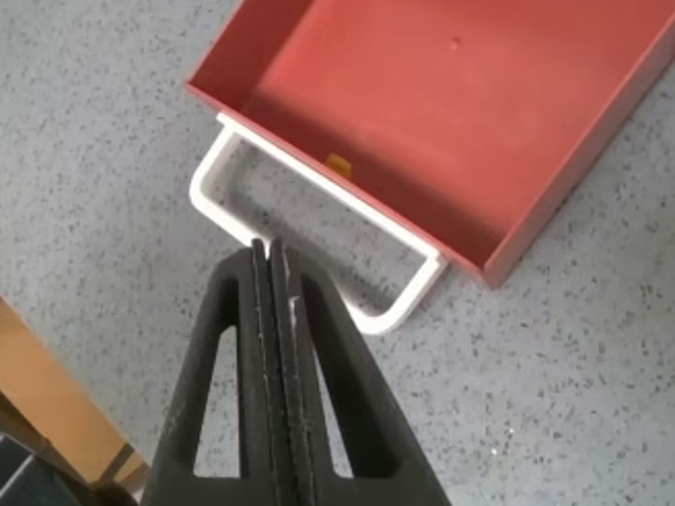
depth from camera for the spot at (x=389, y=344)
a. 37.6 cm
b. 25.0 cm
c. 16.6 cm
a
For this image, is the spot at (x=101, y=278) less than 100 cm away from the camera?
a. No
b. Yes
b
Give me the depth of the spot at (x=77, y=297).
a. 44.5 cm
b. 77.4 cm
a
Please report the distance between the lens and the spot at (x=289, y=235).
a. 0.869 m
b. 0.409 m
b
